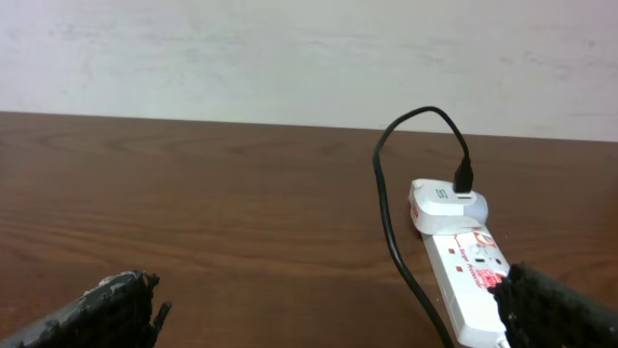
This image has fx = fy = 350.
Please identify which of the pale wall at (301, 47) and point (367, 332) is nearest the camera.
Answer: Depth-wise, of the pale wall at (301, 47) and point (367, 332), the nearer is point (367, 332).
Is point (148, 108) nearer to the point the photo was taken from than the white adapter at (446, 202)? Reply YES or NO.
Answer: NO
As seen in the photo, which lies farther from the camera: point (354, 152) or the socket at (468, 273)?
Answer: Comparing the socket at (468, 273) and point (354, 152), the more distant object is point (354, 152).
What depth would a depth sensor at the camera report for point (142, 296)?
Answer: From the lens, point (142, 296) is about 0.093 meters away.
